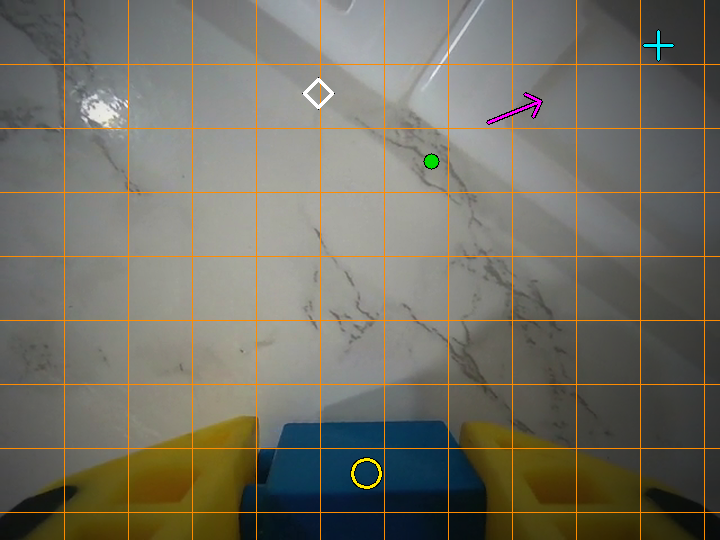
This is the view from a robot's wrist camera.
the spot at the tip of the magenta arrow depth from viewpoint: 7.0 centimetres.
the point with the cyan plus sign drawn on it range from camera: 11.1 centimetres.
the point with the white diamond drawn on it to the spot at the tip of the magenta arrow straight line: 5.4 centimetres.
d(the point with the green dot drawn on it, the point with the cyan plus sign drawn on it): 6.5 centimetres.
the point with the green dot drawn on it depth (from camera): 10.9 centimetres.
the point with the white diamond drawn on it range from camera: 10.5 centimetres.
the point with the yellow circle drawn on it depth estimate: 8.2 centimetres.
